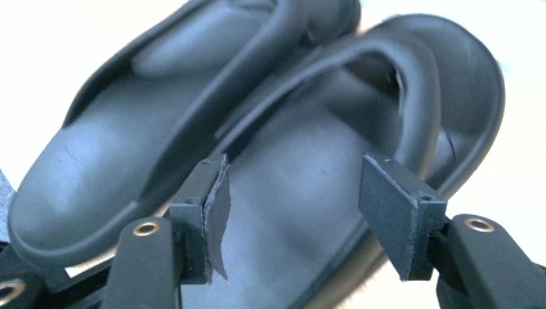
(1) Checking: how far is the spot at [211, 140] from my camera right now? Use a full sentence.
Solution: The spot at [211, 140] lies at roughly 18.4 centimetres from the camera.
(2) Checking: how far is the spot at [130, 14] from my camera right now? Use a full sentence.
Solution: The spot at [130, 14] lies at roughly 26.8 centimetres from the camera.
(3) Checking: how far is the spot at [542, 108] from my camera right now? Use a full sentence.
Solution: The spot at [542, 108] lies at roughly 18.5 centimetres from the camera.
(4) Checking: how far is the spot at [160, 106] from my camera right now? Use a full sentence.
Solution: The spot at [160, 106] lies at roughly 19.2 centimetres from the camera.
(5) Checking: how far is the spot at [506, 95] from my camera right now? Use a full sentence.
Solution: The spot at [506, 95] lies at roughly 19.1 centimetres from the camera.
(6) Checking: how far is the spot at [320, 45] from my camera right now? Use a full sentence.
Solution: The spot at [320, 45] lies at roughly 20.2 centimetres from the camera.
